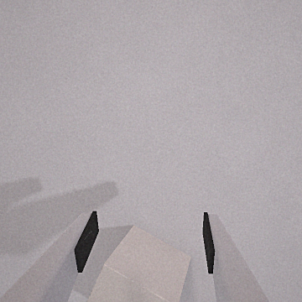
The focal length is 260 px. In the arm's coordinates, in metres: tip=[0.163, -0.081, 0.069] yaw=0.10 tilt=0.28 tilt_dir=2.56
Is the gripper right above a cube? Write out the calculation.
Cube: pixel (142, 271)
Going straight down, the gripper lands at: (183, 172)
Error right in the picture ≈ -0.018 m
Error up in the picture ≈ -0.057 m
Picture right, in the arm's axes = (cos(yaw), sin(yaw)) = (cos(0.10), sin(0.10)) = (0.995, 0.100)
Picture up, in the arm's axes = (-sin(yaw), cos(yaw)) = (-0.100, 0.995)
Move = error right × picture right + error up × picture up = -0.018 × (0.995, 0.100) + (-0.057) × (-0.100, 0.995) = (-0.012, -0.059) m
Goal = tip + move = (0.163, -0.081) + (-0.012, -0.059) = (0.151, -0.140) m
Distance to move = √((-0.012)² + (-0.059)²) = 0.060 m
Lined up (within 0.02 m)? 0.060 ≥ 0.02, so no
